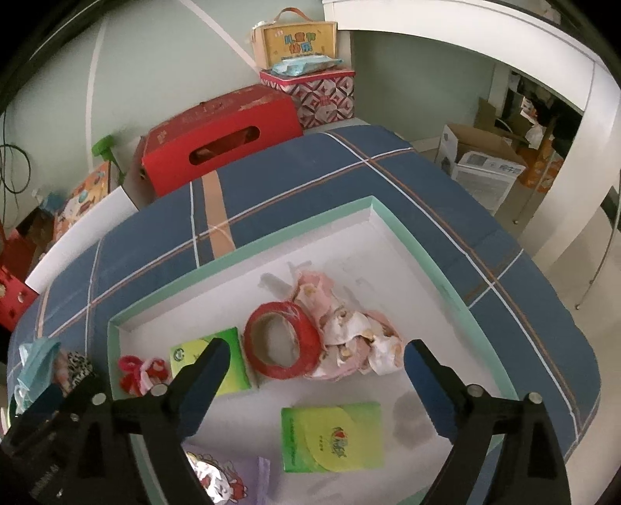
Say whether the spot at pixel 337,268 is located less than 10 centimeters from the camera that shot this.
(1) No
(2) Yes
(1) No
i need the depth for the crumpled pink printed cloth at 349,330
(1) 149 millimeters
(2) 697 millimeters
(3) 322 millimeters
(1) 149 millimeters
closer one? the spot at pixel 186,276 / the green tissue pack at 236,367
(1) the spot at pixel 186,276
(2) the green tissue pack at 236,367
(2) the green tissue pack at 236,367
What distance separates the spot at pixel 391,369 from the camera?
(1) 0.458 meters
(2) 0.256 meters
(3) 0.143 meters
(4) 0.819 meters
(3) 0.143 meters
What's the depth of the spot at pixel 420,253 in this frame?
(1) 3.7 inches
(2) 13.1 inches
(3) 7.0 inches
(3) 7.0 inches
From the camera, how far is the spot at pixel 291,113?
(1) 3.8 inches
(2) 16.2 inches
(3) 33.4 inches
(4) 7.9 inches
(2) 16.2 inches
